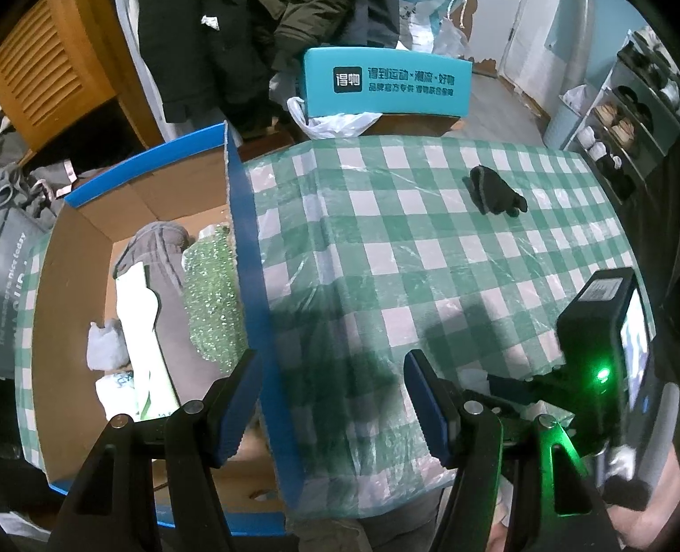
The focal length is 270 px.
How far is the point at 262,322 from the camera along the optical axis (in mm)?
189

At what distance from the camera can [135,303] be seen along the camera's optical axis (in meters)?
0.187

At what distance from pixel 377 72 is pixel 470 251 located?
0.362 m

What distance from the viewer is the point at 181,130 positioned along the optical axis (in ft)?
1.692

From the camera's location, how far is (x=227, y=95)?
424 mm

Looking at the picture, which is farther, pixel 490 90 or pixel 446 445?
pixel 490 90

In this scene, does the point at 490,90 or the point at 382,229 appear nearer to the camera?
the point at 382,229

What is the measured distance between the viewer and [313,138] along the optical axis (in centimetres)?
46.2

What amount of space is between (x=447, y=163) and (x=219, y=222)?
0.307 metres

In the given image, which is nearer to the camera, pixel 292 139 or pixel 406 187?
pixel 406 187

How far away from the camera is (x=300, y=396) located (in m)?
0.217

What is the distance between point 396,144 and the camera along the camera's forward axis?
1.083 feet

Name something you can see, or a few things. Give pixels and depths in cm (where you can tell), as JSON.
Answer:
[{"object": "white plastic bag", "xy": [330, 123], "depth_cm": 44.0}, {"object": "shoe rack", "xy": [623, 130]}, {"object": "teal carton", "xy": [387, 83], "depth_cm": 40.7}, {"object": "grey garment", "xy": [165, 250], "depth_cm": 22.0}, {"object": "glove", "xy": [496, 192], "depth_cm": 28.8}, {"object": "white sock", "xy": [105, 343], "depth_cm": 19.1}]

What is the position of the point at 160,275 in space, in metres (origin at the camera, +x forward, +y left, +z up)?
(0.207, 0.162, 0.001)

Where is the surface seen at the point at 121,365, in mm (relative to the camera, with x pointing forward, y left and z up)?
(207, 229, -94)

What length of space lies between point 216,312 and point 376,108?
46.3cm

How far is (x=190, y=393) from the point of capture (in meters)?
0.186

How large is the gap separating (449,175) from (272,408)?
1.109 ft
